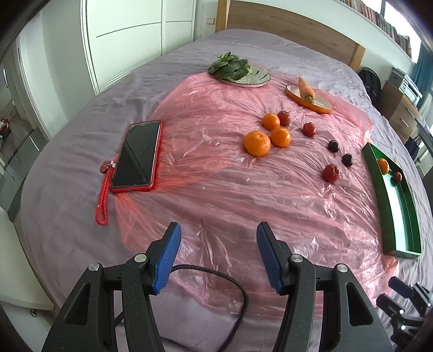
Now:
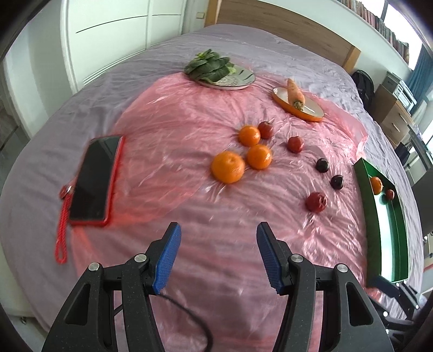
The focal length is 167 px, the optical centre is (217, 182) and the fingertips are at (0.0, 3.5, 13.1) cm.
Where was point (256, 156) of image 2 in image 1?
[278, 136]
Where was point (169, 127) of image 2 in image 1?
[203, 114]
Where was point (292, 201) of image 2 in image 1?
[311, 171]
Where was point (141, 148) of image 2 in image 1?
[182, 129]
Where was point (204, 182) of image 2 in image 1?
[239, 154]
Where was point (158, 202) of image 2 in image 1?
[203, 167]
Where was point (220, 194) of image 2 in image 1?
[252, 163]
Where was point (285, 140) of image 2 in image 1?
[300, 126]
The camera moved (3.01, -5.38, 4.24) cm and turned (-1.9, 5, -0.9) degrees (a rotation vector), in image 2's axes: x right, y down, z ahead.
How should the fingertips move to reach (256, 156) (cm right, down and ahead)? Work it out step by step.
Same point in image 1: (278, 136)
Lens distortion: too large to triangulate
Estimated depth ≈ 24.5 cm
Right of the camera ≈ 6.0 cm
Down from the camera ≈ -4.0 cm
Offset = (right, down, depth) - fingertips = (6.0, -4.0, 24.5) - (0.0, 3.5, 13.1) = (6.0, -7.5, 11.4) cm
Between the fingers? no
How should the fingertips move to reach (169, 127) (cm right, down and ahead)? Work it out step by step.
Same point in image 1: (203, 114)
Lens distortion: too large to triangulate
Estimated depth ≈ 25.8 cm
Right of the camera ≈ -8.0 cm
Down from the camera ≈ -9.2 cm
Offset = (right, down, depth) - fingertips = (-8.0, -9.2, 25.8) - (0.0, 3.5, 13.1) = (-8.0, -12.7, 12.7) cm
Between the fingers? no
